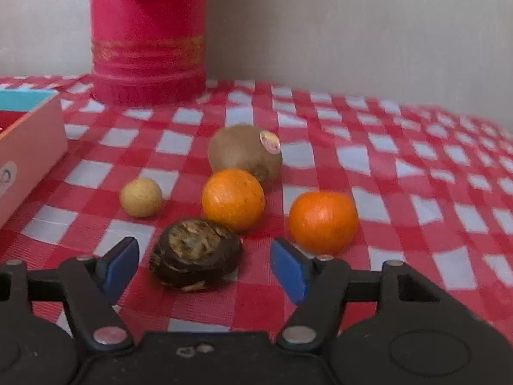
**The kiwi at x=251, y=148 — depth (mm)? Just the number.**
214

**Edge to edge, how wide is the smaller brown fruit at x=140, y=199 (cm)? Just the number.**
2.7

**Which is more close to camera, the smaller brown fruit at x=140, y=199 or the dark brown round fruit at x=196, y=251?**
dark brown round fruit

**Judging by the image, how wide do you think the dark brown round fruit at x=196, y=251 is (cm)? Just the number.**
4.1

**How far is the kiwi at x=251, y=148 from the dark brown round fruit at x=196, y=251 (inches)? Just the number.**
3.6

